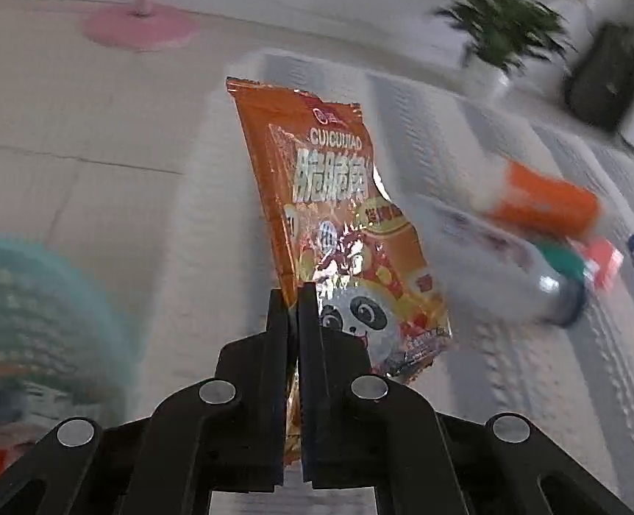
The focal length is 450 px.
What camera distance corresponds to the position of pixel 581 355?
0.987 feet

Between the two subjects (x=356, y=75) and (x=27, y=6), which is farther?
(x=27, y=6)

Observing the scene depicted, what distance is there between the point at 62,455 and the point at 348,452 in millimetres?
47

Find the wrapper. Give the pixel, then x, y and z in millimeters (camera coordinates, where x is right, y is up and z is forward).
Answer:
(339, 218), at (7, 11, 134)

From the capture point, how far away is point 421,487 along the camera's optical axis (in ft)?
0.194

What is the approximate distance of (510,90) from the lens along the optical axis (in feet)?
5.784

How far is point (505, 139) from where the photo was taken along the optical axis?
492 mm

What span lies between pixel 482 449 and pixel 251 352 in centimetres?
5.1

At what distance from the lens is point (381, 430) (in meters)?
0.074

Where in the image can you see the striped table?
(599, 427)

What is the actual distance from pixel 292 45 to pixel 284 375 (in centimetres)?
154.3

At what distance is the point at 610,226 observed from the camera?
17.42 inches

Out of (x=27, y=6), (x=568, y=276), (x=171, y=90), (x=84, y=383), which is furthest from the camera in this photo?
(x=27, y=6)

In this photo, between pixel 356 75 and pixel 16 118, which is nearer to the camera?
pixel 356 75

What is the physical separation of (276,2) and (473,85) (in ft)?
2.548

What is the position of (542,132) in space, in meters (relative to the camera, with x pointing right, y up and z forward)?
(0.308, 0.158, 0.544)

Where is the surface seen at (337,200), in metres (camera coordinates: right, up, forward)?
(0.006, 0.017, 0.134)

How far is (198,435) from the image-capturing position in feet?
0.225

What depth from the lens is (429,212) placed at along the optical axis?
281 mm
